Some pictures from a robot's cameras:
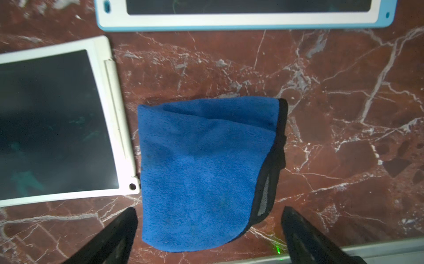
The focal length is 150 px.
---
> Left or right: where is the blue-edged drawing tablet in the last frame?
left
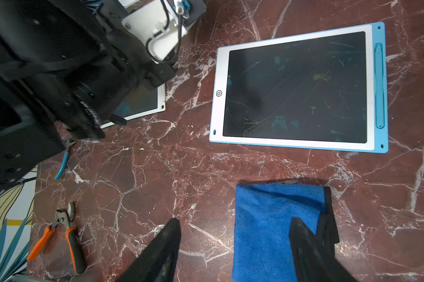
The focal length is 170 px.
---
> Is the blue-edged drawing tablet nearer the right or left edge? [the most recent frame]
right
